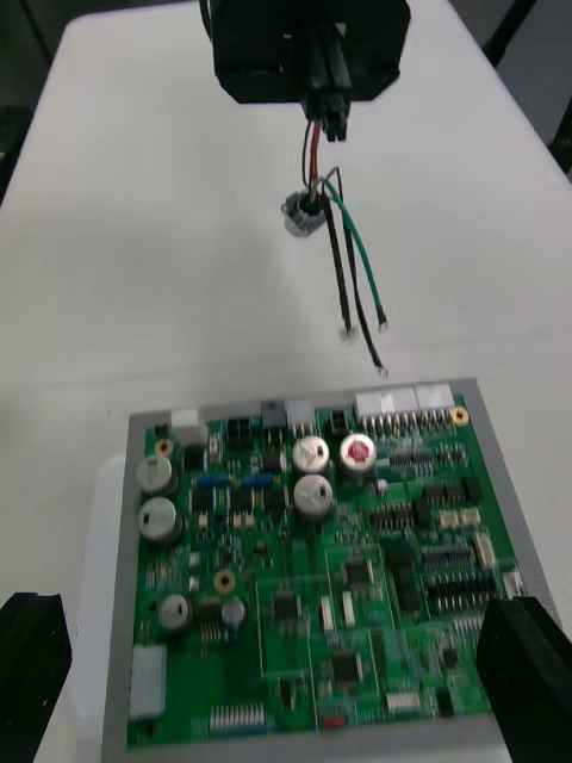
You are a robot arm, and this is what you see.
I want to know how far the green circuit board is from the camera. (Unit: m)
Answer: 0.201
